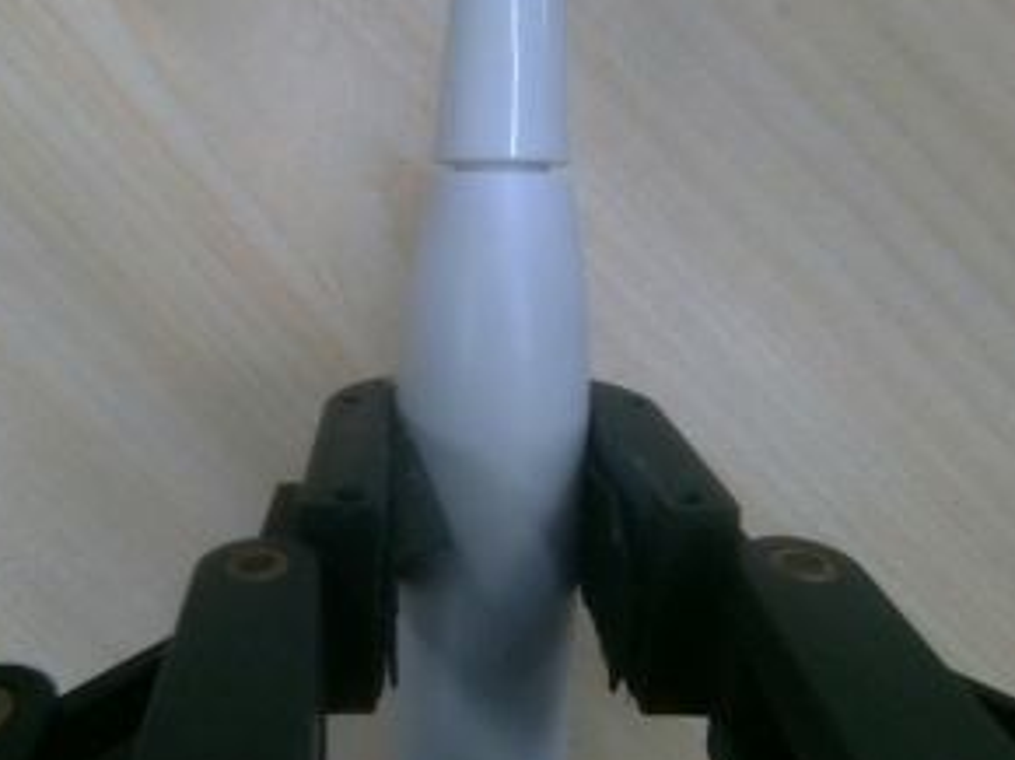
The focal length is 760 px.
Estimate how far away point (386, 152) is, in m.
0.132
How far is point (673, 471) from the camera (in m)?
0.079
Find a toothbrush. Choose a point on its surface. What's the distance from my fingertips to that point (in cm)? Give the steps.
Where the fingertips would meet: pixel (472, 433), depth ~ 11.2 cm
Toothbrush: pixel (491, 372), depth ~ 8.4 cm
Ahead = object depth - fingertip depth = 8.4 - 11.2 = -2.8 cm
Right of the fingertips ~ 0.0 cm
Down from the fingertips ~ -0.8 cm
Straight-line distance = sqrt(ahead**2 + right**2 + down**2) = sqrt((-2.8)**2 + 0.0**2 + (-0.8)**2) = 2.9 cm
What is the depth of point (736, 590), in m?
0.070
